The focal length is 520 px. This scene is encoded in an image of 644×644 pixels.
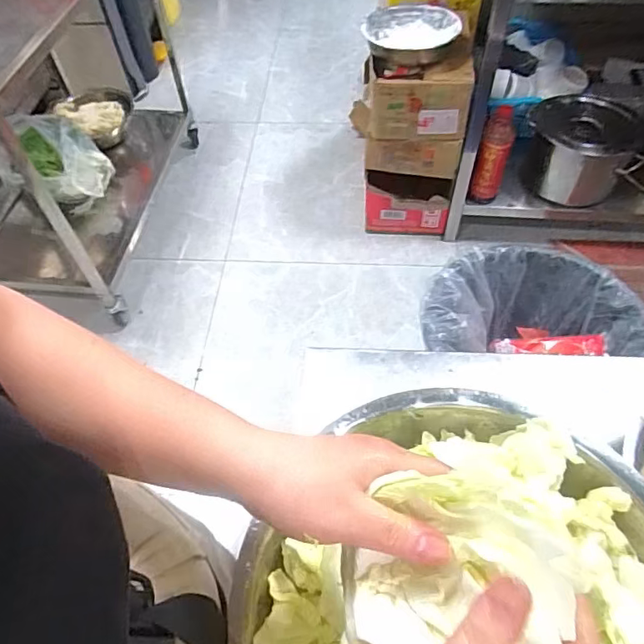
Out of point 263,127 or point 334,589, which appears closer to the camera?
point 334,589

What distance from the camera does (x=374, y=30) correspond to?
1465 millimetres

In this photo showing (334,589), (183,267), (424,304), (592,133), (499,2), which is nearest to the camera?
(334,589)

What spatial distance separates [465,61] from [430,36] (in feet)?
0.628

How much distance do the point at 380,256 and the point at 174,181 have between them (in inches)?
35.01

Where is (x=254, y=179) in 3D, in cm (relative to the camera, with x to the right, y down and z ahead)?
(-26.6, -55.7, 202.2)

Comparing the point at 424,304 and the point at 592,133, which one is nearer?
the point at 424,304

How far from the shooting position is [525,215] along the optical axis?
1659 mm

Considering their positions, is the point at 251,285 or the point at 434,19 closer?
the point at 434,19

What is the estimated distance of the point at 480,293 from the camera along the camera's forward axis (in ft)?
3.786

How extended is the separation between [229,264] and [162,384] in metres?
1.500

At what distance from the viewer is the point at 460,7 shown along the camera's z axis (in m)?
1.544

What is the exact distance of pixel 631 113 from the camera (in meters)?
1.548

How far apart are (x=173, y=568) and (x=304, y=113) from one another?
2167 millimetres

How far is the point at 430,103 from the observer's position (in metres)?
1.362

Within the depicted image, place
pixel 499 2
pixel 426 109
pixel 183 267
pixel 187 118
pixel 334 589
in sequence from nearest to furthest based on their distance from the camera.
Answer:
pixel 334 589 → pixel 499 2 → pixel 426 109 → pixel 183 267 → pixel 187 118

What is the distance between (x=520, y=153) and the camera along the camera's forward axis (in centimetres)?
177.3

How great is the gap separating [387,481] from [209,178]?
1.951 metres

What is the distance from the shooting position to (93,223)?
69.75 inches

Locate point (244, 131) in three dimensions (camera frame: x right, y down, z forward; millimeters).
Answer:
(-330, -816, 2209)

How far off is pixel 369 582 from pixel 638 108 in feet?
5.816

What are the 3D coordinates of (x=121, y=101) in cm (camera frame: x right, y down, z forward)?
(-72.4, -79.6, 186.2)

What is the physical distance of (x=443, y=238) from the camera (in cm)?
178.3
